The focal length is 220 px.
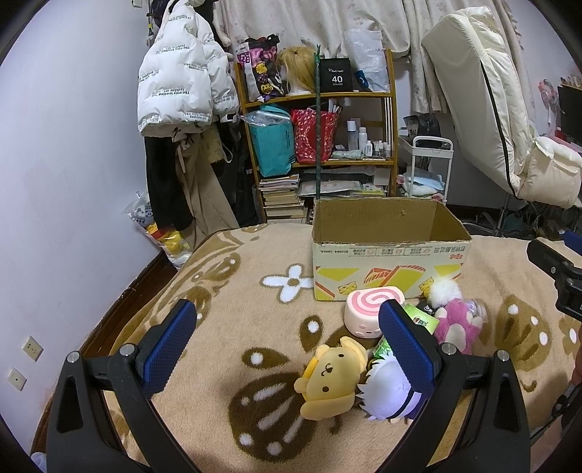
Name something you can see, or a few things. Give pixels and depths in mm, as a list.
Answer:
- blanket [226,291]: 391 mm
- yellow plush [333,380]: 199 mm

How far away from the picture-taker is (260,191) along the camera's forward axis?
110.0 centimetres

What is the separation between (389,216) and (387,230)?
2.8 cm

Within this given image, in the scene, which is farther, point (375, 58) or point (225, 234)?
point (375, 58)

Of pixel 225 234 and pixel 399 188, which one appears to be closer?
pixel 225 234

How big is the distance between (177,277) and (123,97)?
3.448 feet

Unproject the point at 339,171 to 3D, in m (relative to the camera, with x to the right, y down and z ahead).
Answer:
(0.253, -0.319, 1.050)

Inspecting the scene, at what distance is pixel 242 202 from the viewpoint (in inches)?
48.03

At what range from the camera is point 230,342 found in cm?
29.5

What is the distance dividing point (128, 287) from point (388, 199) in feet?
4.089

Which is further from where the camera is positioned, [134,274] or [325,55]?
[134,274]

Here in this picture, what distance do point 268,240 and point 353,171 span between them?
722 millimetres

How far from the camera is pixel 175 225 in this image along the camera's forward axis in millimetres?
993

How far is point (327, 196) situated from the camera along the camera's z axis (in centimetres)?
111.0

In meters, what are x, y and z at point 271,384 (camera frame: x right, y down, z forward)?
(-0.020, 0.184, 0.236)

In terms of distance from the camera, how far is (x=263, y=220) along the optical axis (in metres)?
1.215

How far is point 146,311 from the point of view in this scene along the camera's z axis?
1.336ft

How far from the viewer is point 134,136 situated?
34.97 inches
